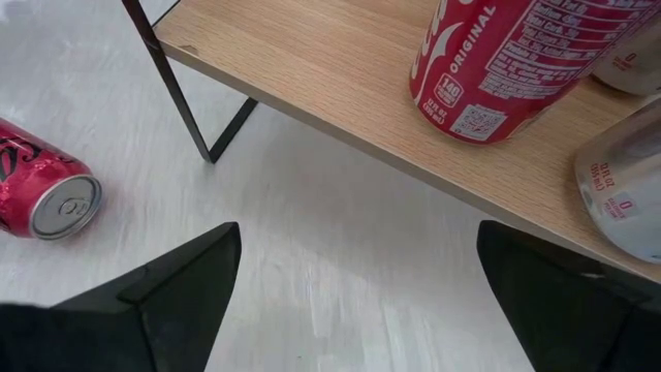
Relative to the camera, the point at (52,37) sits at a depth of 34.8 centimetres.
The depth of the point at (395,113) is 17.1 centimetres.
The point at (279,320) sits 26.3 centimetres from the camera.
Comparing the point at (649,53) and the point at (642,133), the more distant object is the point at (649,53).
